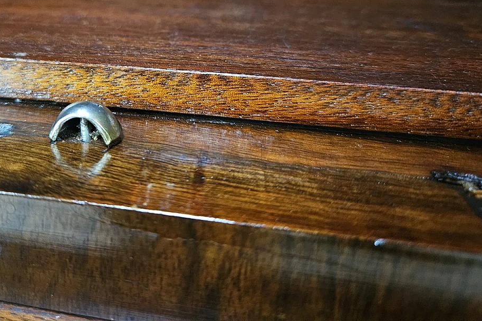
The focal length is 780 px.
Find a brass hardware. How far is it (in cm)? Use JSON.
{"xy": [90, 118], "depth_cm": 16.4}
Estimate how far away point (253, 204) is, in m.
0.150
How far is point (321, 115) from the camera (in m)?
0.171
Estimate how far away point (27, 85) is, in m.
0.182
